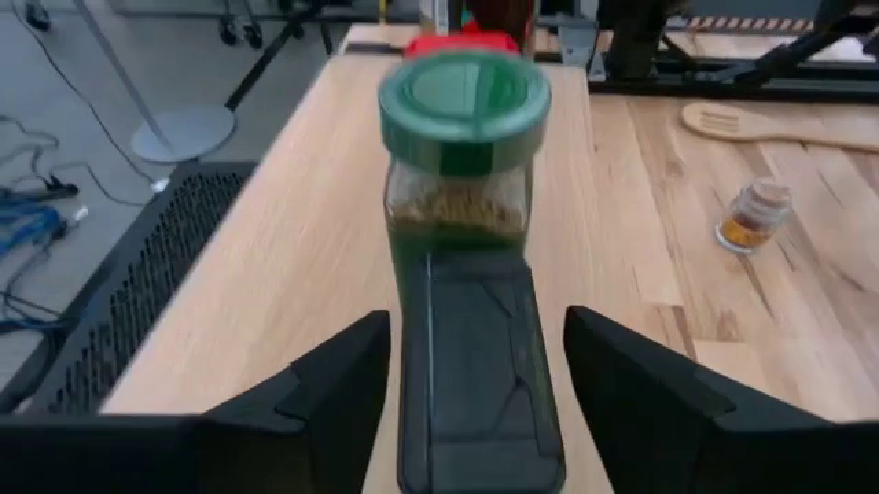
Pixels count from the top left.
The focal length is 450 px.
How far left or right of the fingertips is the green-lidded jar @ (463, 153)?
Answer:
left by 0.2 inches
How far forward must the end effector still travel before its fingertips draw even with the green-lidded jar @ (463, 153)?
Answer:
0.4 inches
Report the depth value at the dark tin @ (474, 371).
Answer:
3.4 inches
